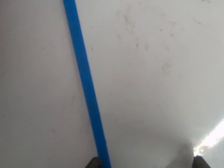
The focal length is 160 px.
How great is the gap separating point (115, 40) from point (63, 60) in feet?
0.094

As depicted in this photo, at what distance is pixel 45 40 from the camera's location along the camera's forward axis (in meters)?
0.092

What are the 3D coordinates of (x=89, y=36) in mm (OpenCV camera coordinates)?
(-11, -23, 89)

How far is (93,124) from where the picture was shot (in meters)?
0.096

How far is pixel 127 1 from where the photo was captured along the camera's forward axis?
0.084 metres

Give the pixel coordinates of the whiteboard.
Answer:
(221, 31)

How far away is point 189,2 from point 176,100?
0.050 metres

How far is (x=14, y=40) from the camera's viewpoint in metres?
0.093

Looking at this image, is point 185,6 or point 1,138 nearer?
point 185,6

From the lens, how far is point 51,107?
0.320 ft

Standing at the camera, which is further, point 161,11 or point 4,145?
point 4,145

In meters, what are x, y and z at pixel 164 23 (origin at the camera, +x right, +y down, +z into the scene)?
(0.028, -0.031, 0.083)

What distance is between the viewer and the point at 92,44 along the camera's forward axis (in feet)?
0.294

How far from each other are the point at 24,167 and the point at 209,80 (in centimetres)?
11.0

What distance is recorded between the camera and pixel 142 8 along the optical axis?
3.28 inches

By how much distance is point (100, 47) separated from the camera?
0.089 m

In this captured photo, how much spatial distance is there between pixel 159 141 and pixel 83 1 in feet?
0.269
